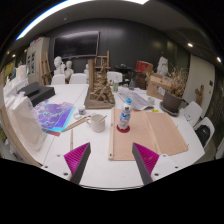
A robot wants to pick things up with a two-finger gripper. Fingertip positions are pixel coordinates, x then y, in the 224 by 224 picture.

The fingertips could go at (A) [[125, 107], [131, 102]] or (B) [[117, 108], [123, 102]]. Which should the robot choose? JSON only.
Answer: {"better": "A", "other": "slips"}

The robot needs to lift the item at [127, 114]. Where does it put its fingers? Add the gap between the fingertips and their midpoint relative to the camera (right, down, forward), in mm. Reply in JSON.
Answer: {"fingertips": [[121, 101], [134, 107]], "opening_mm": 81, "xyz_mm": [82, -39, 471]}

